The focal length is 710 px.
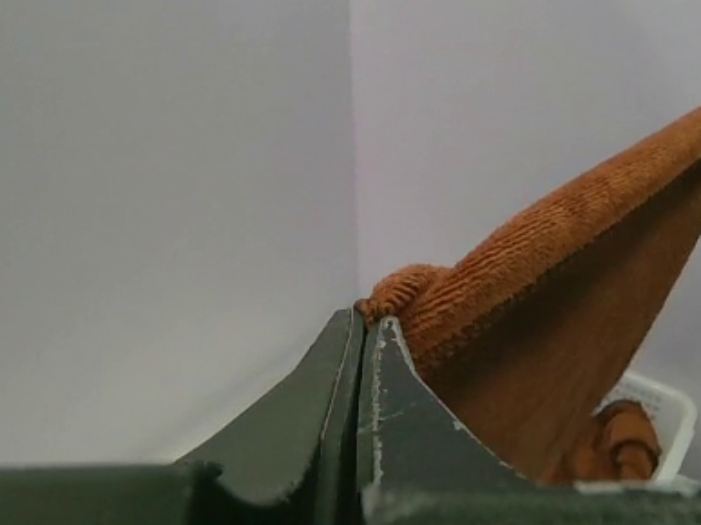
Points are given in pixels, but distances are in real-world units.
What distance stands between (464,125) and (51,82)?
538mm

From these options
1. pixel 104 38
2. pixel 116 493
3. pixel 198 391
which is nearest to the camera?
pixel 116 493

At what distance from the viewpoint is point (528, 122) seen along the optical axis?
3.015 ft

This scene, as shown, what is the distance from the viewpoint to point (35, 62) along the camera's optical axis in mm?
693

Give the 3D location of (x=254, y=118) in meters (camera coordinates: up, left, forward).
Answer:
(0.192, 0.127, 0.940)

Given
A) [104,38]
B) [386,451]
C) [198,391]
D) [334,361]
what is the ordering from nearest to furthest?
[386,451], [334,361], [104,38], [198,391]

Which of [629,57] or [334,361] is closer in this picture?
[334,361]

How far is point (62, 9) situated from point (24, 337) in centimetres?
34.8

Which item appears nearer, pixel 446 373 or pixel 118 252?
pixel 446 373

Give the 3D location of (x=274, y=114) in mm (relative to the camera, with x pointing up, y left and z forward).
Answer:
(203, 103, 965)

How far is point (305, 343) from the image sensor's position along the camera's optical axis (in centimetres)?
119.6

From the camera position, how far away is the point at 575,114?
34.24 inches

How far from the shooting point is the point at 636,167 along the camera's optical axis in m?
0.231

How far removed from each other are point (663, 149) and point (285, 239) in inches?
33.48

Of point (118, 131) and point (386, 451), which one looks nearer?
point (386, 451)

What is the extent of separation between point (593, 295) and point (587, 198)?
3.2 cm

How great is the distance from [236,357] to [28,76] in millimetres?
514

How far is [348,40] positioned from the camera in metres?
1.034

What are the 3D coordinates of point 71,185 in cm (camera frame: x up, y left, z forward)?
(8.3, 29.7, 77.0)

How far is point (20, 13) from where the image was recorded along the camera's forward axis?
666 mm

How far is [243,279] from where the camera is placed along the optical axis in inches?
40.51

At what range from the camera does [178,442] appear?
40.35 inches

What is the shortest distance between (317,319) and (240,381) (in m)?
0.176
